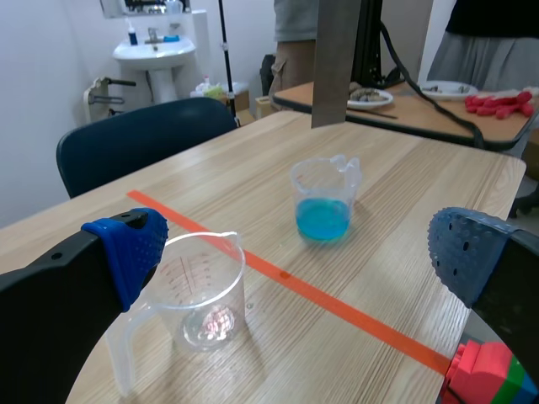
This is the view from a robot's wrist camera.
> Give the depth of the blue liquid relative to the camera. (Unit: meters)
0.432 m
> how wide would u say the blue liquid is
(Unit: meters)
0.070 m
